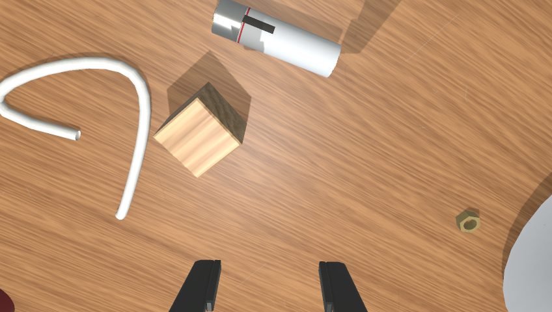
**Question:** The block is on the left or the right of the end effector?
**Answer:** left

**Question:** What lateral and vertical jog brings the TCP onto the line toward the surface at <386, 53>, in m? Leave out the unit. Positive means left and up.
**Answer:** -0.064, 0.055

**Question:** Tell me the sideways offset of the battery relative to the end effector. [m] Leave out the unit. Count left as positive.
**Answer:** -0.002

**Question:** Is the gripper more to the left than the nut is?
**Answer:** yes

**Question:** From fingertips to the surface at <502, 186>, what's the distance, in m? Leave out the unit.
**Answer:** 0.187

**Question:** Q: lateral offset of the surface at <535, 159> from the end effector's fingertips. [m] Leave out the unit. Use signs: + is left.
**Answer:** -0.167

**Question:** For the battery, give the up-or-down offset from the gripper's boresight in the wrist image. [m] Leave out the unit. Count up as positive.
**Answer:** 0.066

